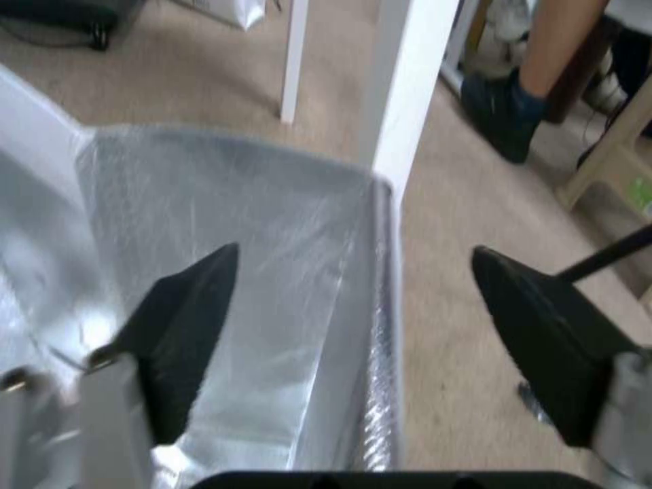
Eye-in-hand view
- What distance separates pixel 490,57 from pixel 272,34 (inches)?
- Approx. 40.0in
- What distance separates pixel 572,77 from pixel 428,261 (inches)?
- Approx. 39.9in
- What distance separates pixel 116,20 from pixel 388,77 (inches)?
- Approx. 32.4in
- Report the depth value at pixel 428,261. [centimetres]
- Approx. 56.1cm
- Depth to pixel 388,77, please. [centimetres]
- Approx. 19.6cm
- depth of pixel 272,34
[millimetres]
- Approx. 1109mm
